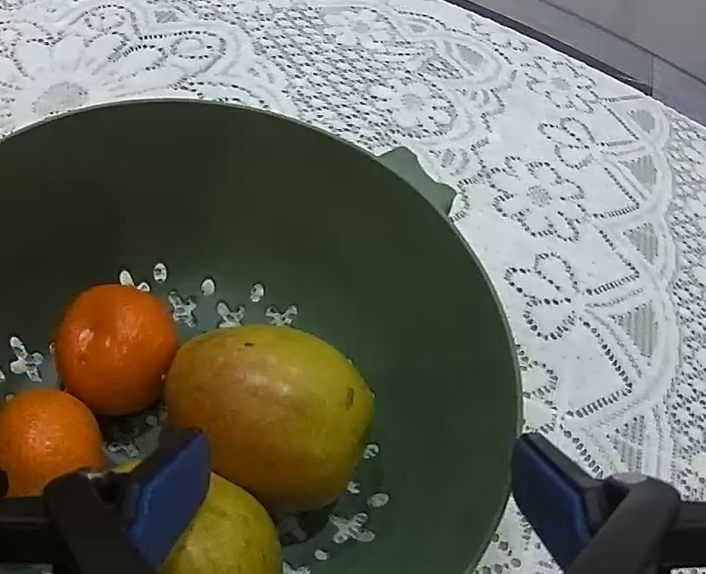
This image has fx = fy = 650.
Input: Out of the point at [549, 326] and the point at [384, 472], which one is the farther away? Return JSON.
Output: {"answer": "point at [549, 326]"}
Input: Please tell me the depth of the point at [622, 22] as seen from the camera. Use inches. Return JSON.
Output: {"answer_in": 57.9}
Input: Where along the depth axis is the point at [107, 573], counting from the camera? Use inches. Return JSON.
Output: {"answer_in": 2.6}
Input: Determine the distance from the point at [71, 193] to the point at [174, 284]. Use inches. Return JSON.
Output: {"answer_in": 2.4}
